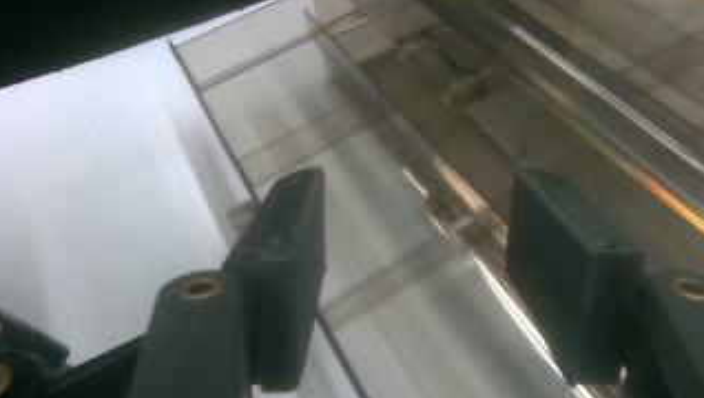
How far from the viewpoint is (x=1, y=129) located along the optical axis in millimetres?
285

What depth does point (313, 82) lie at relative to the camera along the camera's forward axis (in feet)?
0.92

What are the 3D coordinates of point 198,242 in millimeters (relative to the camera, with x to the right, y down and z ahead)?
(-71, 20, 227)

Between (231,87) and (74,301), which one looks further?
(231,87)

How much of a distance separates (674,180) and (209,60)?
0.21 meters

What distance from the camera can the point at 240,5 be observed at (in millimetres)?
365

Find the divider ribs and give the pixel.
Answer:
(350, 74)

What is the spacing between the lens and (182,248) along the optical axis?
225mm

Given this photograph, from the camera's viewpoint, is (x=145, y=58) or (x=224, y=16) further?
(x=224, y=16)

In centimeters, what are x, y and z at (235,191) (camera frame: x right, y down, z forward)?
(-5.7, -0.4, 24.2)

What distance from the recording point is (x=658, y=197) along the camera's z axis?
3.47 inches

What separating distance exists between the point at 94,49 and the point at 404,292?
28.9cm

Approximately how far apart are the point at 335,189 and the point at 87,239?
0.391ft

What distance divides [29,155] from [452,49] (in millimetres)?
243

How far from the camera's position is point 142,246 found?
0.749 feet

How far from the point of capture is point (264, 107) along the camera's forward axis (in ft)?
0.90

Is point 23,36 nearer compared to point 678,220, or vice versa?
point 678,220

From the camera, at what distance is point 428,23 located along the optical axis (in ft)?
0.50
